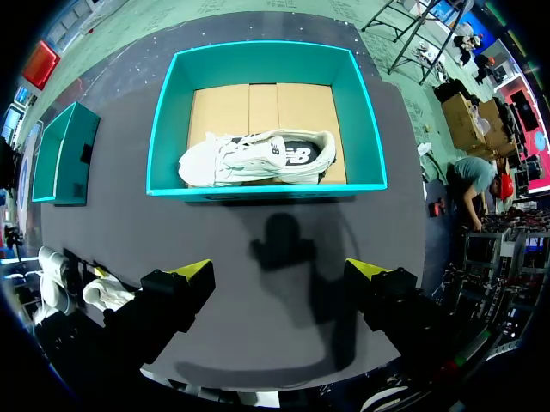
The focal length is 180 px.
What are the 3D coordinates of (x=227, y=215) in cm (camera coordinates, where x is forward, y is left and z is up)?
(36.2, 10.6, -3.5)

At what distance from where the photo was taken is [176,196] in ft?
0.838

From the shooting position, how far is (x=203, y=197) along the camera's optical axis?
286 mm

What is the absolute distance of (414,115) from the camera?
51.79 inches

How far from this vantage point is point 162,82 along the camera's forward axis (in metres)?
0.375

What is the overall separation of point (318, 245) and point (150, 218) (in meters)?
0.386

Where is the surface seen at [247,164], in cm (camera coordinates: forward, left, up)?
(26.7, 4.6, 5.0)

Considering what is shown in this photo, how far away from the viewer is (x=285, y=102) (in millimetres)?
387

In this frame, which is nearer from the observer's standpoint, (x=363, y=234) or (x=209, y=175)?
(x=209, y=175)

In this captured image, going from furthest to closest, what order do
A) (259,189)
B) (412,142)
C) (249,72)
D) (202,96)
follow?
1. (412,142)
2. (202,96)
3. (249,72)
4. (259,189)

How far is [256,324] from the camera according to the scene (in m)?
0.342

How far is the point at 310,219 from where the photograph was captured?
1.228ft

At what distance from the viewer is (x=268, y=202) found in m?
0.370

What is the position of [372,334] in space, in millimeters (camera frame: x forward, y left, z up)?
(356, -266, -389)

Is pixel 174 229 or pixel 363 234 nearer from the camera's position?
pixel 174 229

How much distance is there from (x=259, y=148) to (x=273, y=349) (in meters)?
0.462

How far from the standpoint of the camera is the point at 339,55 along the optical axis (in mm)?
287

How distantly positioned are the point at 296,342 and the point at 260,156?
1.409 ft

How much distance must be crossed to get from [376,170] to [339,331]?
39.7cm

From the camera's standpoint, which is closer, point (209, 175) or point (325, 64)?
point (209, 175)

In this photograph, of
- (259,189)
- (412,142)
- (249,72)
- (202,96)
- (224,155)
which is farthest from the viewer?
(412,142)

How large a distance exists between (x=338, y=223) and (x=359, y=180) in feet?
0.349

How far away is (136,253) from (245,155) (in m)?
0.370
